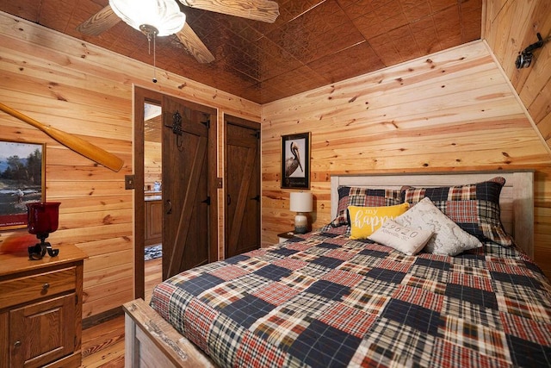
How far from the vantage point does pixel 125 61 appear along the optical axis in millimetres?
2271

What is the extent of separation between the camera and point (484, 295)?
0.97m

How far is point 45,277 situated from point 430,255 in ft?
8.04

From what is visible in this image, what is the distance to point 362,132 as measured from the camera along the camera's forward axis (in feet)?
8.98

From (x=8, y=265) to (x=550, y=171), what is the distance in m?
3.82

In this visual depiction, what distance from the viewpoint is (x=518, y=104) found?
6.29 feet

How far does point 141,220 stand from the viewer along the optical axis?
2.36m

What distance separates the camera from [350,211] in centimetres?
207

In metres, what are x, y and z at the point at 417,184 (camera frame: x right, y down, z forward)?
(1.41, 0.00, 2.31)

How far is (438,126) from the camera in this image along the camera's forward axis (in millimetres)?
2281

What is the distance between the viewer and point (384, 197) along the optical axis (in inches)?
84.8

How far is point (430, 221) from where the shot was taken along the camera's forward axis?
1662 mm

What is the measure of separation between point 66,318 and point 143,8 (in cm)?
196

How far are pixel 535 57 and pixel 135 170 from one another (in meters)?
3.05

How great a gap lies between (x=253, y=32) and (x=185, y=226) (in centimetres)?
209

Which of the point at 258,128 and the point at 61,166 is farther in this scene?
the point at 258,128

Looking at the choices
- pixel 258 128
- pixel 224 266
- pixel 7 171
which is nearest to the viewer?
pixel 224 266

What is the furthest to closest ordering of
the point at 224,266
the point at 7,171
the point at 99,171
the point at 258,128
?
the point at 258,128 > the point at 99,171 > the point at 7,171 > the point at 224,266

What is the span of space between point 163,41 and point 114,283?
224 centimetres

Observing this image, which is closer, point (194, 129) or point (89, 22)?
point (89, 22)

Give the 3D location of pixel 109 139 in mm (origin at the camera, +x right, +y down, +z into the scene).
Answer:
(-1528, -413, 2156)

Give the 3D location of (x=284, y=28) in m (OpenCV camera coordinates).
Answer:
(0.07, -1.24, 1.86)

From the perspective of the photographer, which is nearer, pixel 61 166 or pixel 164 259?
pixel 61 166
